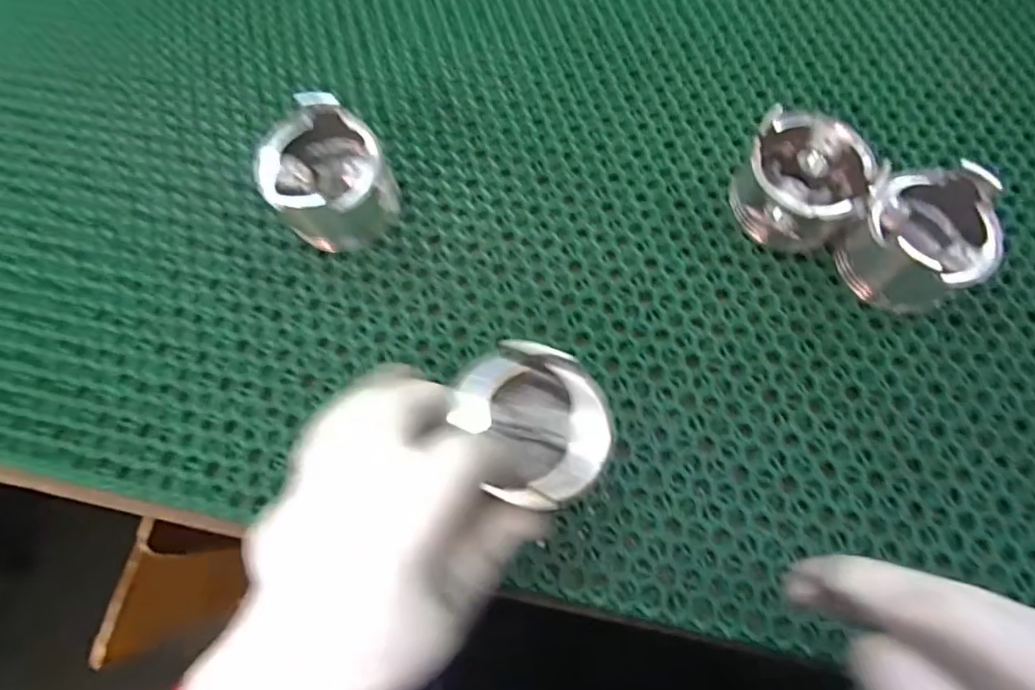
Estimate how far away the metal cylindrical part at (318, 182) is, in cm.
30.5
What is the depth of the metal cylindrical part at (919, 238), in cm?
29.0
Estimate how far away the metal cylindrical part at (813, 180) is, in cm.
30.6
